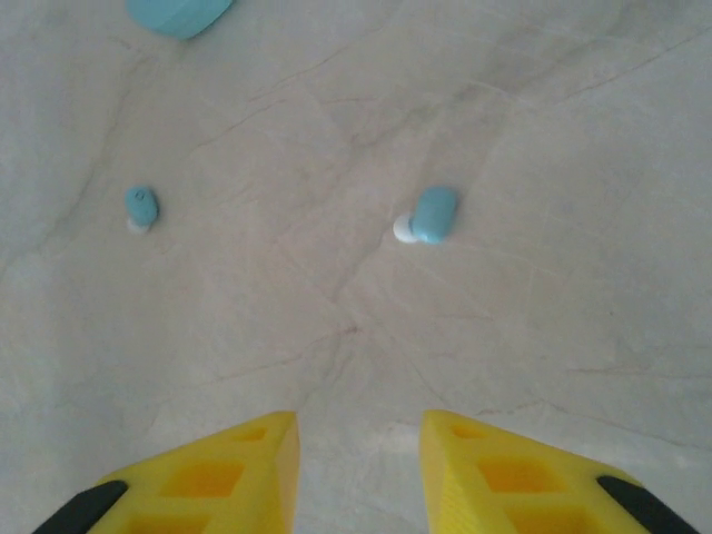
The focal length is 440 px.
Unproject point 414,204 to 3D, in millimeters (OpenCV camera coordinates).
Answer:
(26, -26, 179)

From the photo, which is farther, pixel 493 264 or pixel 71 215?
pixel 71 215

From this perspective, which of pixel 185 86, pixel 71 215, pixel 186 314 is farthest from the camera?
pixel 71 215

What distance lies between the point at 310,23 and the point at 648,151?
140 millimetres

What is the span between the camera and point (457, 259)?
0.571ft

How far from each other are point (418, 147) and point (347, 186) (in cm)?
3.6

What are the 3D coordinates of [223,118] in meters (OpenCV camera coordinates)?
(-0.064, -0.075, 0.217)

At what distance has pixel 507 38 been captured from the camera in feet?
0.500

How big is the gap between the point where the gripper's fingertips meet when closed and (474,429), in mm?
26

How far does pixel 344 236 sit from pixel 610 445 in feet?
0.432

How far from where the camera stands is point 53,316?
1.060 ft

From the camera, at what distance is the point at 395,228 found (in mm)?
182

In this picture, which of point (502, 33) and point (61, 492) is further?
point (61, 492)

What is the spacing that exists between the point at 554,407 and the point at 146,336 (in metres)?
0.234

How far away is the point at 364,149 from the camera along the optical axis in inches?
7.27

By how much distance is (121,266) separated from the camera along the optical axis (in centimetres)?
27.5

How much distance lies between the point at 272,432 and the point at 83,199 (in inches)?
10.55

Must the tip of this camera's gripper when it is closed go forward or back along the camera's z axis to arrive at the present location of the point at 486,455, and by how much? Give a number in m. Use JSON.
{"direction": "back", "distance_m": 0.023}

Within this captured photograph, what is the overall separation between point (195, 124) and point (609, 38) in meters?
0.186

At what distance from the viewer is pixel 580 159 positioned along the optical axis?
0.487 feet

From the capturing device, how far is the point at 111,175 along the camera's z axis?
0.868 ft

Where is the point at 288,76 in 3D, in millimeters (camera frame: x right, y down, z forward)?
(-28, -86, 196)

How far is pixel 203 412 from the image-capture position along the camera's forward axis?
262 millimetres

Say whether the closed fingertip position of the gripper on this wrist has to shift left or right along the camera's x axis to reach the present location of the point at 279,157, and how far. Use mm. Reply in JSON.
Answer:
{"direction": "left", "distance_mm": 35}

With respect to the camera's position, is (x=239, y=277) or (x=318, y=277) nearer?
(x=318, y=277)

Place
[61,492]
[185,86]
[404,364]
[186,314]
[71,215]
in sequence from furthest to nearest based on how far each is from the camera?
[61,492], [71,215], [186,314], [185,86], [404,364]

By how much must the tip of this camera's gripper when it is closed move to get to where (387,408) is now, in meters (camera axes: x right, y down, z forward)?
(0.015, 0.029, 0.108)
